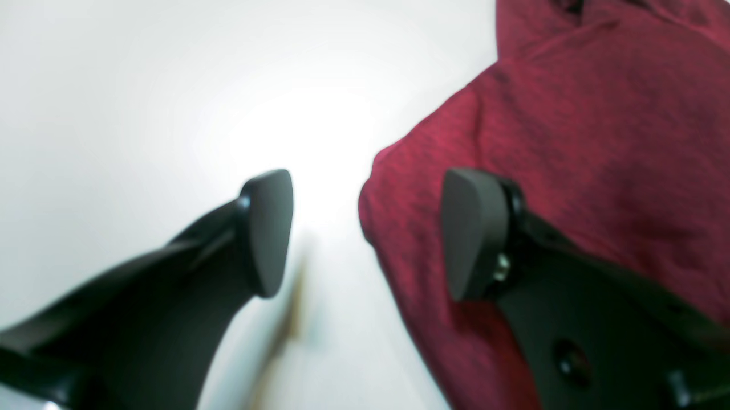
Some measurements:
### Depth to point (333, 152), please. (Unit: centimeters) Just the number.
14.9

### How far off is point (437, 68) from whoever took this picture in centimeters? Just the number.
17.2

### If you measured straight from point (333, 152) to point (580, 89) with a ruler, what would you get in centimeters? Just the number.
13.7

### Identify the one closer to the camera: point (216, 38) or point (422, 334).
point (422, 334)

### Which is closest to the camera between point (580, 89) and point (372, 350)?
point (372, 350)

